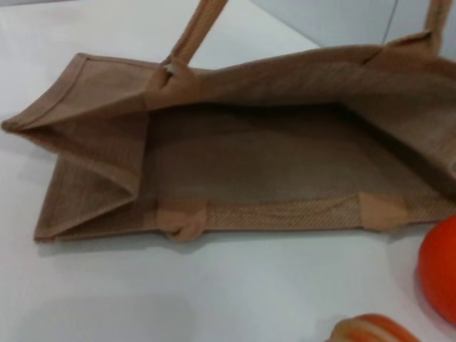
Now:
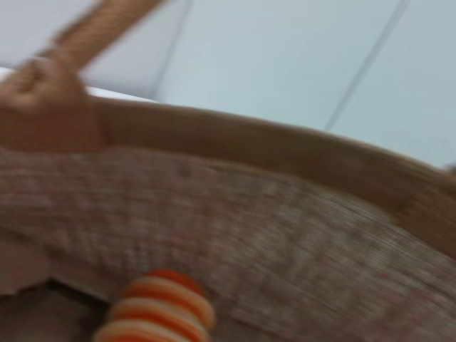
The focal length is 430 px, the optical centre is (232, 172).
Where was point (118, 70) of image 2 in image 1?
out of view
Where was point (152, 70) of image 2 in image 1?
out of view
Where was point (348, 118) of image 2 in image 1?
out of view
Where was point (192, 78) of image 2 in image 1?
out of view
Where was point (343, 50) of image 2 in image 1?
out of view
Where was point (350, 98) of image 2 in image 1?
out of view
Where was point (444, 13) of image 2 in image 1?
out of view
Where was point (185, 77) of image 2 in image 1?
out of view
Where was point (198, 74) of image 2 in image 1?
out of view
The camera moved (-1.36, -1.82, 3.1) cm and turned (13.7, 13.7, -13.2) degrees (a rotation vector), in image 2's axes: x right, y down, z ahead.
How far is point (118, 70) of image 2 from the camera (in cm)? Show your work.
In image 1: out of view, so can't triangulate
Depth ≈ 50.8 cm
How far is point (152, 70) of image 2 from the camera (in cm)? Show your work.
In image 1: out of view, so can't triangulate
Depth ≈ 52.2 cm
